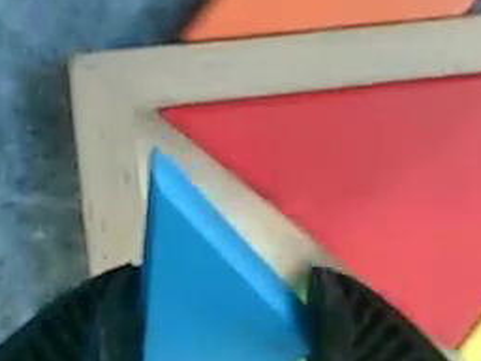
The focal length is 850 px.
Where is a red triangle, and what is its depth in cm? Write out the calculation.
Position in the image: (433, 185)
Endpoints: (423, 79), (452, 346)
Size in the image = sqrt((452 - 423)**2 + (346 - 79)**2) = 269 px
Physical size ~ 4.8 cm
Depth = focal length * physical size / size in the image = 850 * 4.8 / 269 = 15.2 cm
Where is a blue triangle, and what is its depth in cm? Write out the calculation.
Position in the image: (224, 316)
Endpoints: (145, 312), (302, 324)
Size in the image = sqrt((302 - 145)**2 + (324 - 312)**2) = 157 px
Physical size ~ 2.2 cm
Depth = focal length * physical size / size in the image = 850 * 2.2 / 157 = 11.9 cm
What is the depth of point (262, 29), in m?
0.132
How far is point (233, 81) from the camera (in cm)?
13.2
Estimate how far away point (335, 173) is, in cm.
13.8
